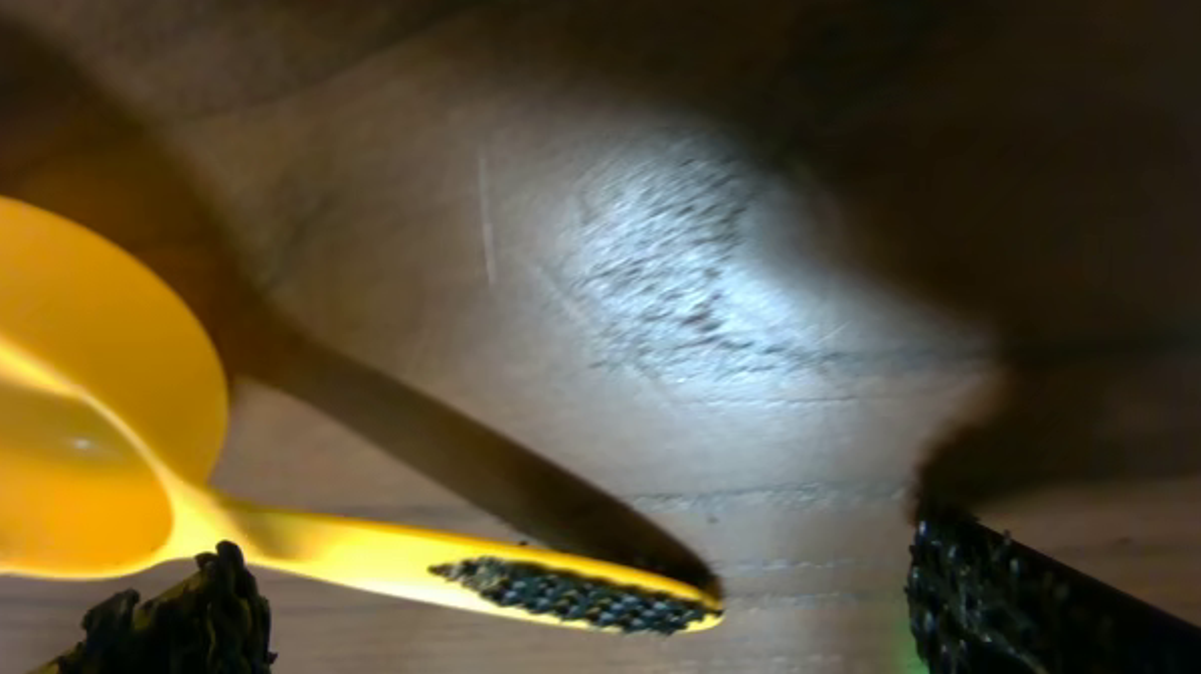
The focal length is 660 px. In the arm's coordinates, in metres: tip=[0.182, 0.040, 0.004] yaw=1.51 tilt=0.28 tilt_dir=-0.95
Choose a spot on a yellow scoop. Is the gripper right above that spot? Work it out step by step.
Yellow scoop: at (75, 379)
Going straight down, the gripper lands at: (589, 493)
Error right in the image ≈ -0.059 m
Error up in the image ≈ 0.035 m
Image right, in the arm's axes = (cos(yaw), sin(yaw)) = (cos(1.51), sin(1.51)) = (0.061, 0.998)
Image up, in the arm's axes = (-sin(yaw), cos(yaw)) = (-0.998, 0.061)
Move = error right · image right + error up · image up = -0.059 · (0.061, 0.998) + 0.035 · (-0.998, 0.061) = (-0.039, -0.057) m
New position = tip + move = (0.182, 0.040) + (-0.039, -0.057) = (0.143, -0.017) m
Distance to move = √((-0.039)² + (-0.057)²) = 0.069 m
Lined up (within 0.02 m)? 0.069 ≥ 0.02, so no
